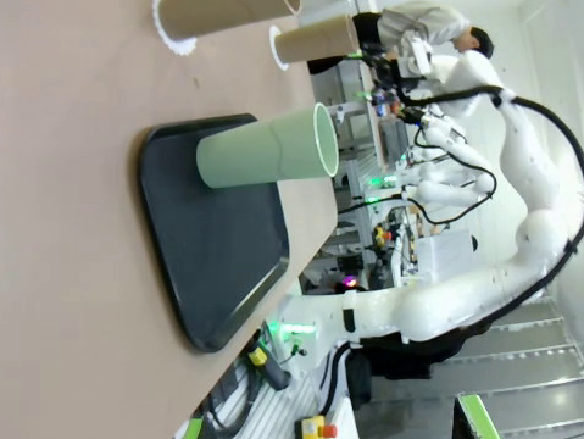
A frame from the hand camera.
Q1. Give me the range from the camera to the surface at <223, 426>. Measure in metres.
A1. The depth is 0.73 m.

Q2. Guess how far the surface at <174, 255> is from the lens. Measure in metres.
A2. It's about 0.47 m away.

Q3. Say the depth of the surface at <415, 414>. Measure in metres.
A3. Roughly 3.77 m from the viewpoint.

Q4. Camera-to-surface at <488, 16> range (metres)?
A4. The surface at <488, 16> sits about 4.23 m away.

